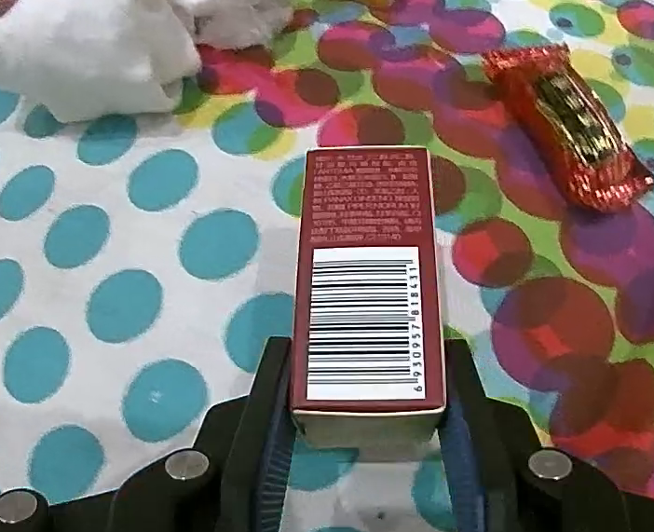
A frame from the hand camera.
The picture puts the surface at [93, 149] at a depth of 7.6 inches.
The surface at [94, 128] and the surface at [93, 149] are 0.4 inches apart.
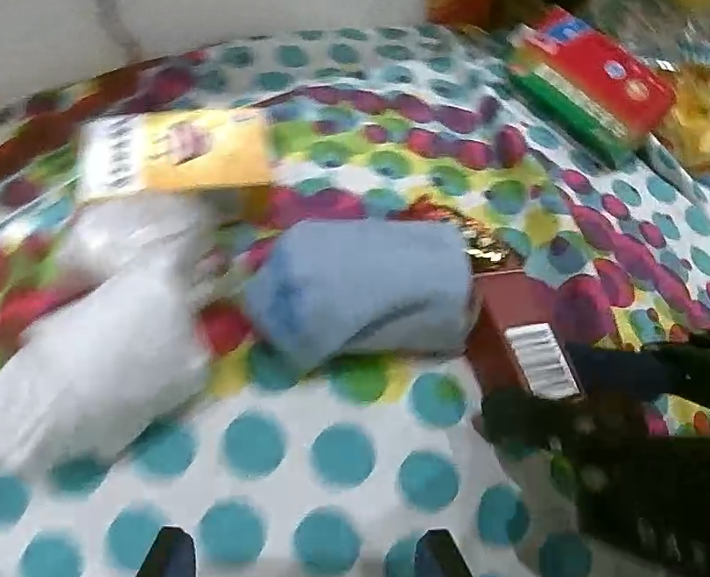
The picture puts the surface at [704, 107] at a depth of 13.3 inches.
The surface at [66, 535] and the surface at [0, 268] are 5.1 inches apart.
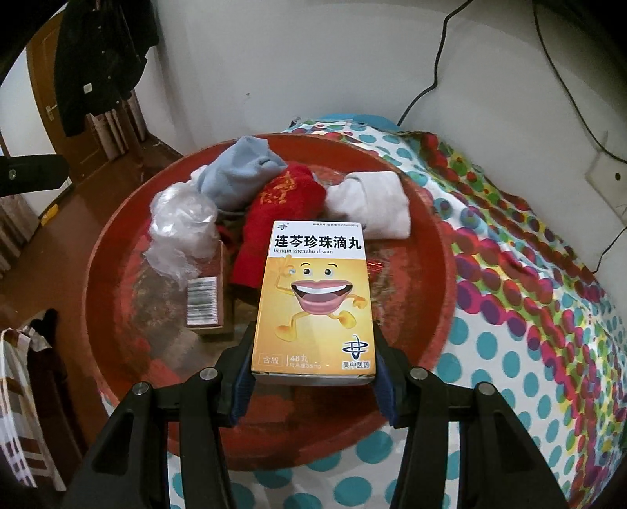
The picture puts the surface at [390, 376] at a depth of 3.0 inches.
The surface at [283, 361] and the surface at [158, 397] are 2.0 inches apart.
